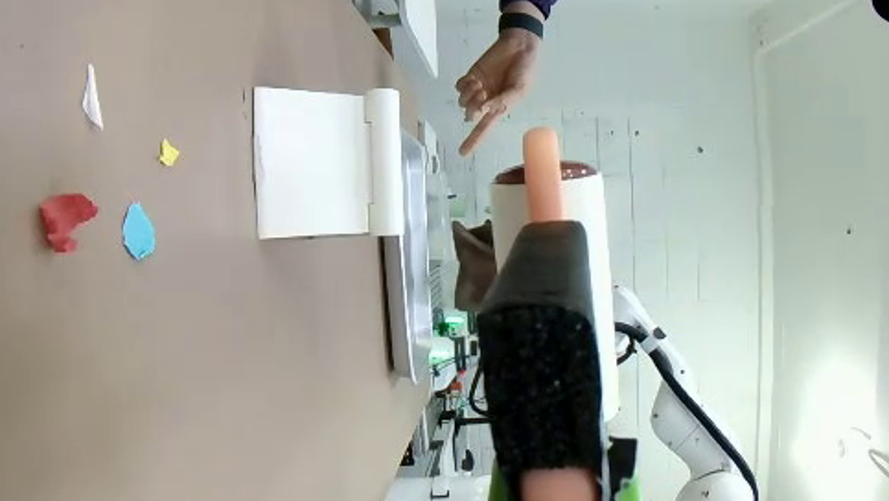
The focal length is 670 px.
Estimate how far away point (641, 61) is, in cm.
413.1
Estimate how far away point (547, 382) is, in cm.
9.2
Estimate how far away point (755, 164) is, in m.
4.123
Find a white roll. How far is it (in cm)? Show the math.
Pixel: (381, 105)
Edge pixels: (381, 89), (386, 234)
Apparent size = √((386 − 381)² + (234 − 89)²) = 145 px
True size ≈ 10.6 cm
Distance = focal length × true size ÷ apparent size = 670 × 10.6 ÷ 145 = 49.0 cm
